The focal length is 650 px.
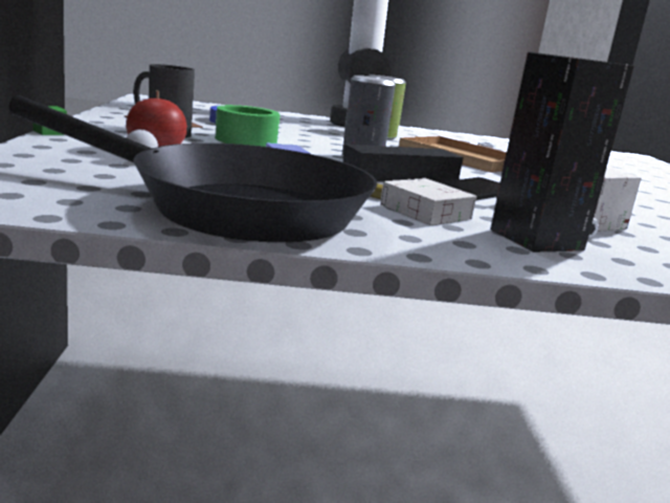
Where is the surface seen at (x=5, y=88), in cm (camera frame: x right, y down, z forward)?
(-56.4, -27.9, 110.6)

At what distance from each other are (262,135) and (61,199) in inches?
16.32

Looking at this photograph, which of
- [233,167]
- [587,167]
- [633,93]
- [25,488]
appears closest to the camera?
[587,167]

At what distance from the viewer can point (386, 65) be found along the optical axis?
4.150 ft

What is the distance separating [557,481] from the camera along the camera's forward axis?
4.310 ft

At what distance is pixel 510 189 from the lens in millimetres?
672

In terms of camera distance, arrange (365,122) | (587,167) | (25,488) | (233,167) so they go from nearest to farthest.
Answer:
1. (587,167)
2. (233,167)
3. (365,122)
4. (25,488)

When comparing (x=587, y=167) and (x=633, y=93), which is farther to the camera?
(x=633, y=93)

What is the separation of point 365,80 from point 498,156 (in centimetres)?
33.3

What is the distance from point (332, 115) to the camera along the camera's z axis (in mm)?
1312

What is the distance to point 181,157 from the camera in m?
0.70

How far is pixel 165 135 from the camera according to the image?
0.82 meters

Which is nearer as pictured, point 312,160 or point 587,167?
point 587,167

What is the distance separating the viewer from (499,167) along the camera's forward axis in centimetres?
103.9

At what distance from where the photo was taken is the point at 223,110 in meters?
0.97

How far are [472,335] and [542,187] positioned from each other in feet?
4.42

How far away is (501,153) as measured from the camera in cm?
113.6

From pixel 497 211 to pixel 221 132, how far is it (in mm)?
476

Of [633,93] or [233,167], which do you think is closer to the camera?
[233,167]

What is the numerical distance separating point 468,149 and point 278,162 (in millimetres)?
536

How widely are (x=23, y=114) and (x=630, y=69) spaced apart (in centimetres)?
61.9

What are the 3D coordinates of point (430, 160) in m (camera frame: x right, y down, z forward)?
(0.131, -0.124, 0.883)

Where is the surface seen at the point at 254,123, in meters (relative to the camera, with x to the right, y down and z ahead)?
(-0.120, -0.193, 0.969)
